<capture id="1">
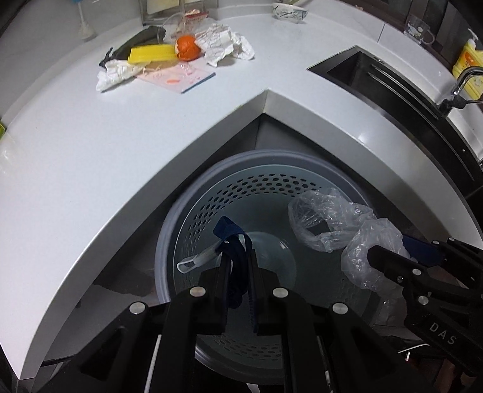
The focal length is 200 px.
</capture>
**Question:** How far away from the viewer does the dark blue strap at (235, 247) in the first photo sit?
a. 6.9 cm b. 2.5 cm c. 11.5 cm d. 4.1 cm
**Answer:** c. 11.5 cm

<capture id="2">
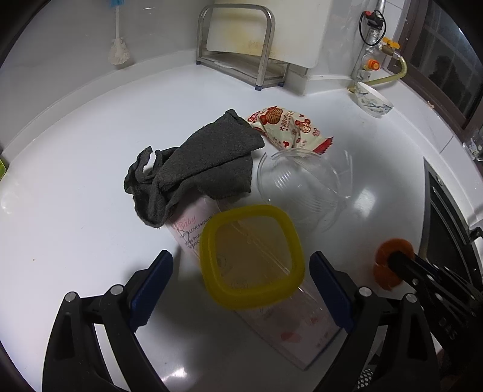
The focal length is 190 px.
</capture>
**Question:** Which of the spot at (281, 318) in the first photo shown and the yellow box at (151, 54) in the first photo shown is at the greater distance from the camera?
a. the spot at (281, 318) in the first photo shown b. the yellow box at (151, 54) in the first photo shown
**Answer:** b. the yellow box at (151, 54) in the first photo shown

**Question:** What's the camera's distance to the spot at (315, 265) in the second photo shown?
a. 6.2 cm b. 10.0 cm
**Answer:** b. 10.0 cm

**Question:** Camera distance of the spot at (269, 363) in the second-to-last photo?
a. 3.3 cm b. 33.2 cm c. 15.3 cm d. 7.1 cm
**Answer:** c. 15.3 cm

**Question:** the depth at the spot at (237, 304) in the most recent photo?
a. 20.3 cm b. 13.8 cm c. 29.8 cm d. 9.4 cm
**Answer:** d. 9.4 cm

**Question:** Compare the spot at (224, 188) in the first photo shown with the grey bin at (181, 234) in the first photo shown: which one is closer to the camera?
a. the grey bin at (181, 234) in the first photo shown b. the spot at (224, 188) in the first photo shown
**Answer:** a. the grey bin at (181, 234) in the first photo shown

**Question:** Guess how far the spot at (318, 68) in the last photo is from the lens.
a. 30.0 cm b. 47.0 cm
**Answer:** a. 30.0 cm

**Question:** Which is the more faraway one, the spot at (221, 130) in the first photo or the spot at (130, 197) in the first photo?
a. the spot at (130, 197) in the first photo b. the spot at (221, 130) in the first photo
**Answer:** b. the spot at (221, 130) in the first photo

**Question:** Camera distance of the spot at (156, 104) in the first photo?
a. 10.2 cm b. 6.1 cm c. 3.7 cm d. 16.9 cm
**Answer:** d. 16.9 cm

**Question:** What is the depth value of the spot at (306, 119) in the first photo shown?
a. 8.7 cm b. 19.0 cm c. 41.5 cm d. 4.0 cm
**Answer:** b. 19.0 cm

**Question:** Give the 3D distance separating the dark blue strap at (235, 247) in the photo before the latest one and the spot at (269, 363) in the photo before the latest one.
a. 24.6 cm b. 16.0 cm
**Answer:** b. 16.0 cm

